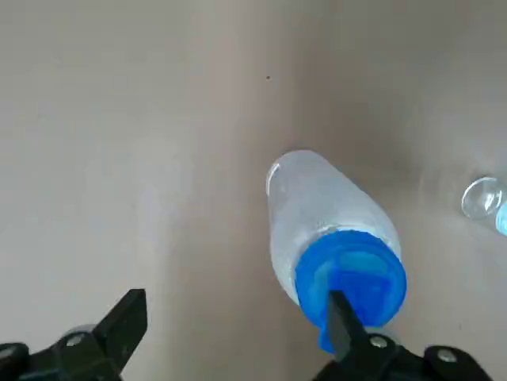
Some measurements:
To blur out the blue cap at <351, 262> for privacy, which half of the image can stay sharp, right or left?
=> left
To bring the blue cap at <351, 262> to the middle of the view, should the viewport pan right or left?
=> right
